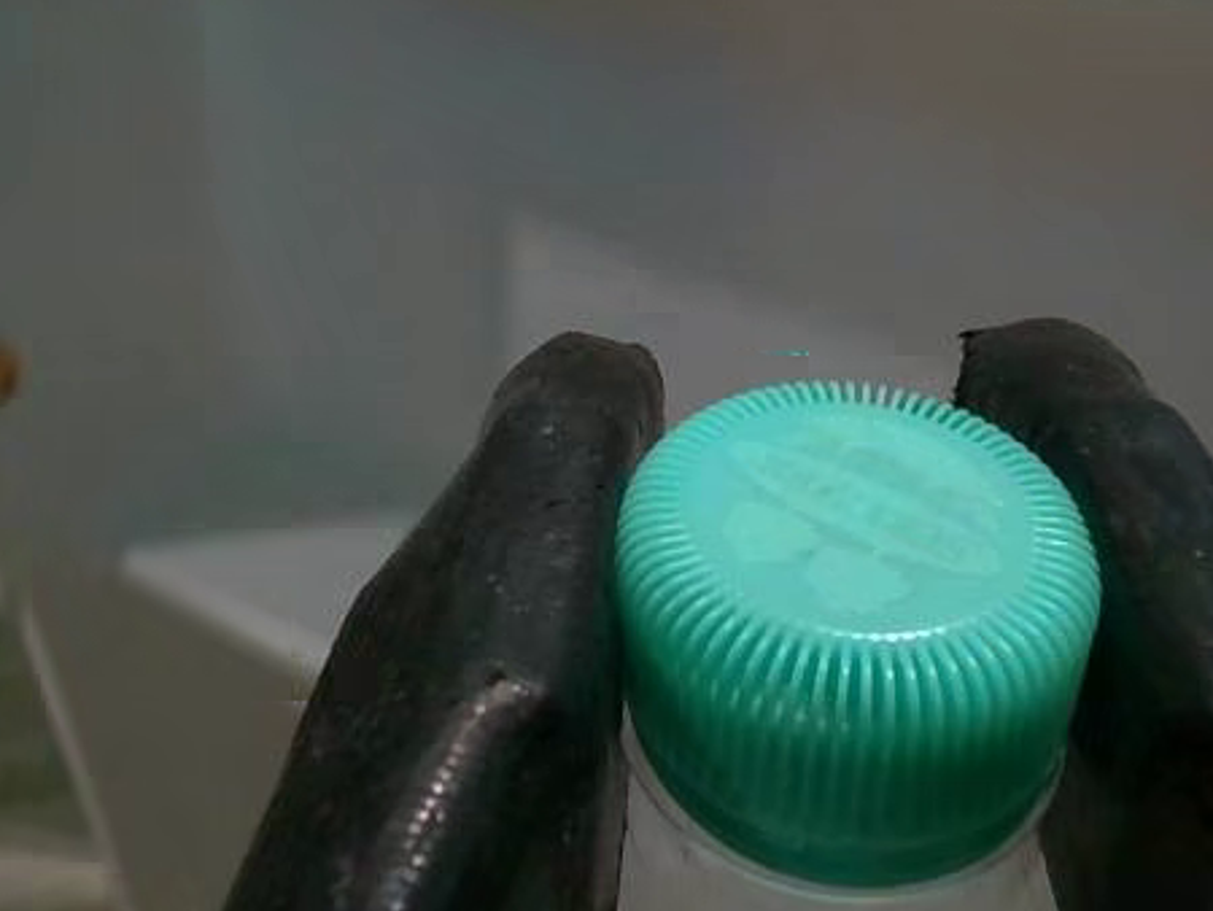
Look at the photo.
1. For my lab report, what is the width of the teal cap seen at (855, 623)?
0.027 m
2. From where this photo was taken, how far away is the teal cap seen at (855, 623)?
0.060 m
